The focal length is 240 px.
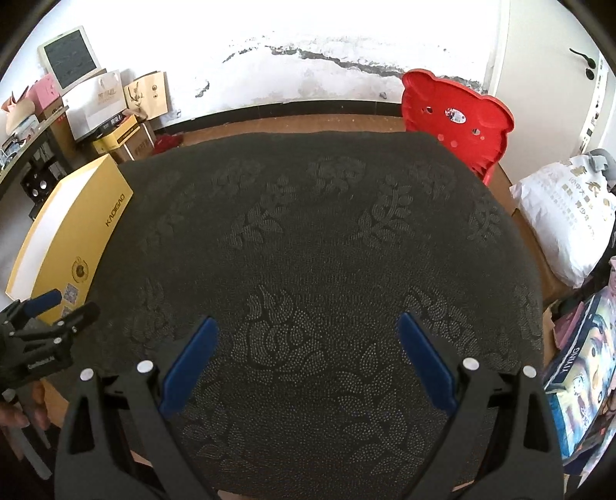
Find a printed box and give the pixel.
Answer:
(585,369)

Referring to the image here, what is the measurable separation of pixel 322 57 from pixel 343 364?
5.179 ft

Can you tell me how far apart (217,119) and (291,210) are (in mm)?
1592

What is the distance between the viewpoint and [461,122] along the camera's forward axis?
454 millimetres

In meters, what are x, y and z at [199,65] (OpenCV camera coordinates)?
(-0.732, -1.240, 1.069)

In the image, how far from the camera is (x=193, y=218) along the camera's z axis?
318 millimetres

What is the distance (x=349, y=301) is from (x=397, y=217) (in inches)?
5.24

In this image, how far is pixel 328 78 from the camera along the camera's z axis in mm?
1214

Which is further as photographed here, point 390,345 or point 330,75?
point 330,75

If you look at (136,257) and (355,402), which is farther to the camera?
(136,257)

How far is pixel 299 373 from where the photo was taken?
0.198 m

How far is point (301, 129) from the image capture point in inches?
51.90

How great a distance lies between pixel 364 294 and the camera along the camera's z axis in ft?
0.782

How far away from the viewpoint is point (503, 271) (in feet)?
0.771

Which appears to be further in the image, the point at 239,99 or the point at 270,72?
the point at 239,99

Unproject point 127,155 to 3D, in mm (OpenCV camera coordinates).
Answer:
(-1163, -617, 1077)

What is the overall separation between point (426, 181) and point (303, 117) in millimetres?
1361

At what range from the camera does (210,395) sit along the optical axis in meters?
0.186
